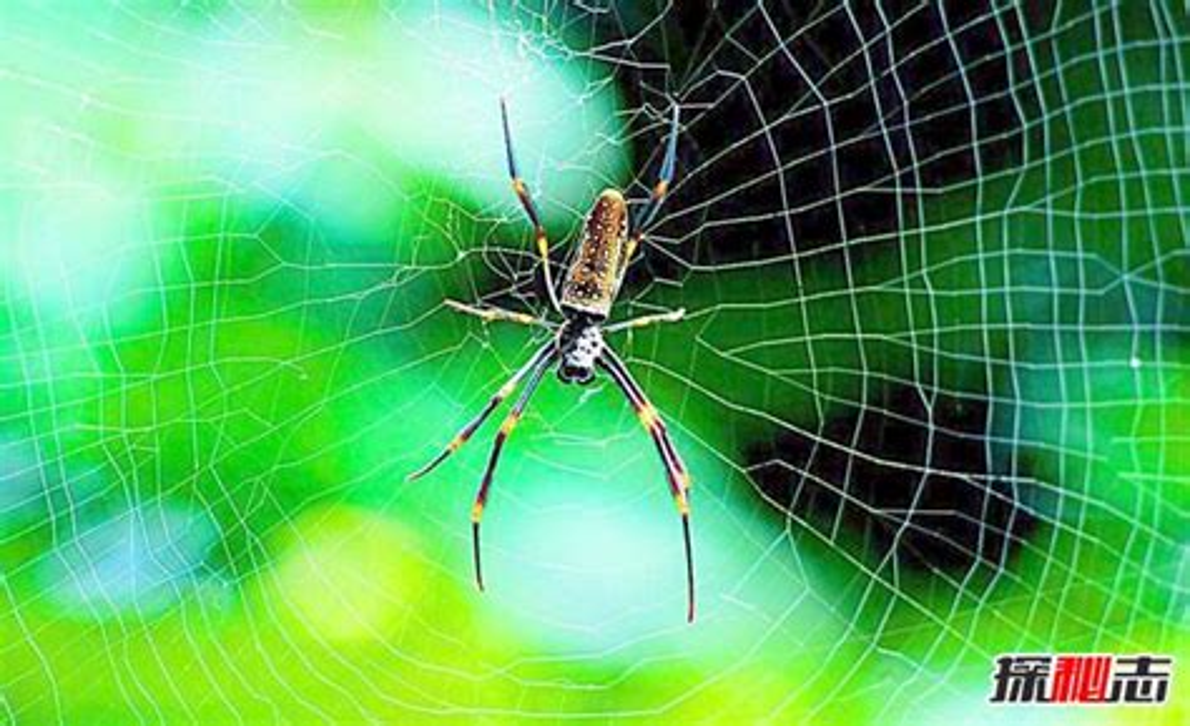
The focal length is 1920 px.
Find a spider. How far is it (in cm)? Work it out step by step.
Position in the image: (583, 332)
Edge pixels: (483, 584), (674, 106)
Size in pixels = √((674 − 483)² + (584 − 106)²) = 515 px
Actual size ≈ 8.0 cm
Distance = focal length × actual size / size in pixels = 1920 × 8.0 / 515 = 29.8 cm
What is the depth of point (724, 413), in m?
0.31
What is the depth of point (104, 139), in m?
0.31
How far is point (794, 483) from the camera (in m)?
0.31
